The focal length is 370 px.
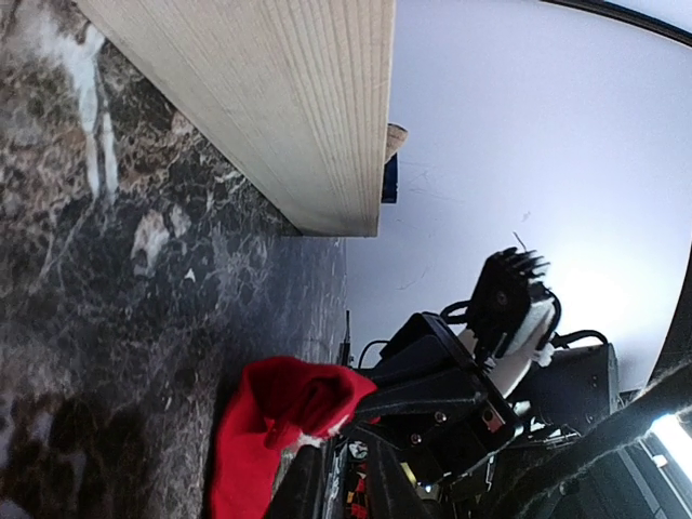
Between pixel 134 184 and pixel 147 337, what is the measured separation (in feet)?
0.113

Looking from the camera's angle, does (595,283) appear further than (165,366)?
Yes

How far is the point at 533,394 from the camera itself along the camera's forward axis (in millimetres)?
215

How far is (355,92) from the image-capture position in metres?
0.078

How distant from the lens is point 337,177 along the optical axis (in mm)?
138

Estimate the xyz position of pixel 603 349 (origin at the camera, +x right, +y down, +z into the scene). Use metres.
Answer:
(0.186, 0.062, 0.208)

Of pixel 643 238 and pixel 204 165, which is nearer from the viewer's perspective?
pixel 204 165

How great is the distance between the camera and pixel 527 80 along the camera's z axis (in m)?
0.651

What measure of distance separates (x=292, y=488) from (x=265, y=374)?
7.4 cm

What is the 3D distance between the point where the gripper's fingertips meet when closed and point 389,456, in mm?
18

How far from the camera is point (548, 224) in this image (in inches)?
28.59

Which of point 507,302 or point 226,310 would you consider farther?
point 507,302

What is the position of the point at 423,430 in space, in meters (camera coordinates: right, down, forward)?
(0.048, 0.094, 0.188)

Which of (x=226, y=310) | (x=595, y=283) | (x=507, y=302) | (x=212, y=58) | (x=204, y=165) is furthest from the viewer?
(x=595, y=283)

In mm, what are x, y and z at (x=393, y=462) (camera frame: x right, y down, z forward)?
(13, 45, 74)

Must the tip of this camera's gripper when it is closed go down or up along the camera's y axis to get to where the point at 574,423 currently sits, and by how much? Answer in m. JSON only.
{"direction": "down", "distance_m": 0.057}

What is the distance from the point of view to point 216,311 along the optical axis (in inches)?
4.59

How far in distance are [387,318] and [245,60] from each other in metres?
0.784

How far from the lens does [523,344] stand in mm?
169

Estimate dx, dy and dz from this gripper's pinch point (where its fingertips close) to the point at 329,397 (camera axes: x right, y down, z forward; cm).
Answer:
(-0.5, 0.0, 4.4)

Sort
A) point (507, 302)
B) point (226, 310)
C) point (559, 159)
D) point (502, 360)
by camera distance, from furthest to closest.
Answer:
point (559, 159) > point (502, 360) > point (507, 302) > point (226, 310)

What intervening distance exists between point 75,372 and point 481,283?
0.173m

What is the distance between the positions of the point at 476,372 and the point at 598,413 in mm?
101

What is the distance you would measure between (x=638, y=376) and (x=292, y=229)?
3.749ft

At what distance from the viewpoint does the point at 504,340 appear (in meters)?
0.167

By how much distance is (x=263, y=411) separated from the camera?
133mm

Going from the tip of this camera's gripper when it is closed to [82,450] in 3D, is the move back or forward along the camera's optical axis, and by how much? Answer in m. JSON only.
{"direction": "back", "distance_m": 0.040}
